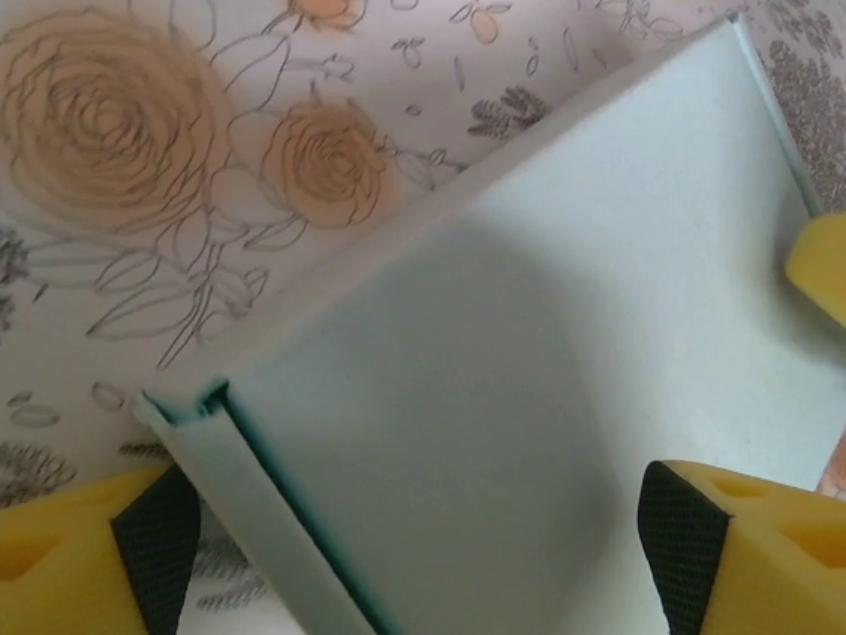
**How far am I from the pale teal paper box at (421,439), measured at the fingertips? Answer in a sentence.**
From the end effector fingertips to the pale teal paper box at (421,439) it is 18 millimeters.

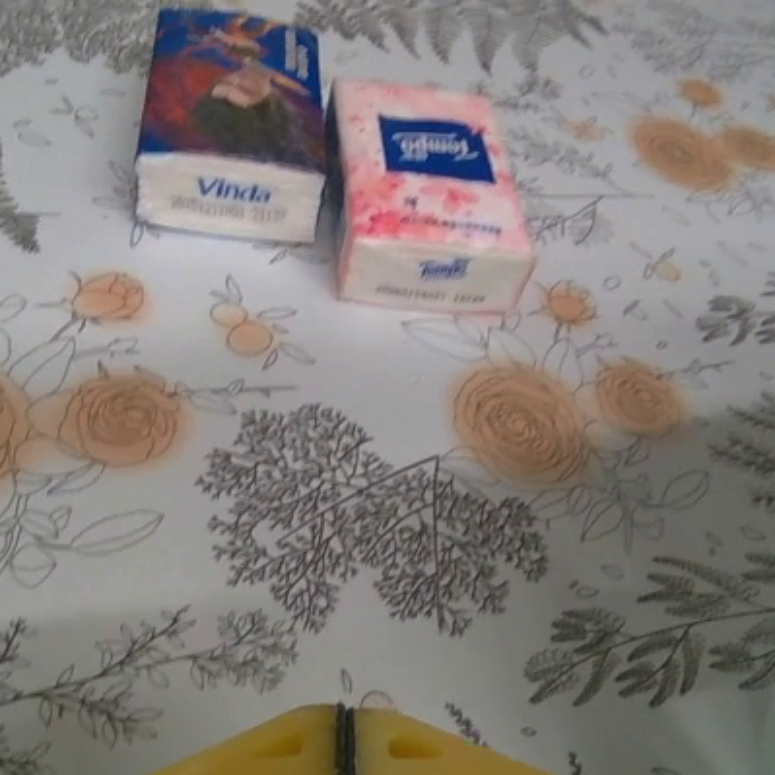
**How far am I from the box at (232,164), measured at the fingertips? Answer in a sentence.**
From the end effector fingertips to the box at (232,164) it is 161 millimeters.

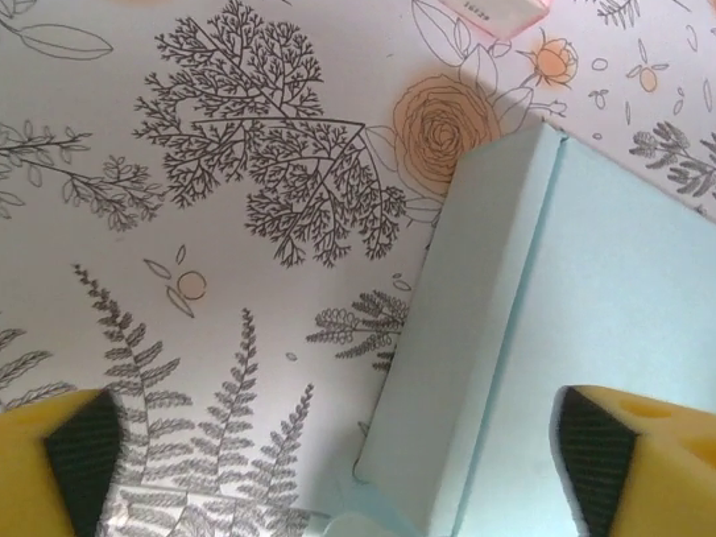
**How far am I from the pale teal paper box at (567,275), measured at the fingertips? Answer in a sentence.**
From the end effector fingertips to the pale teal paper box at (567,275) it is 71 millimeters.

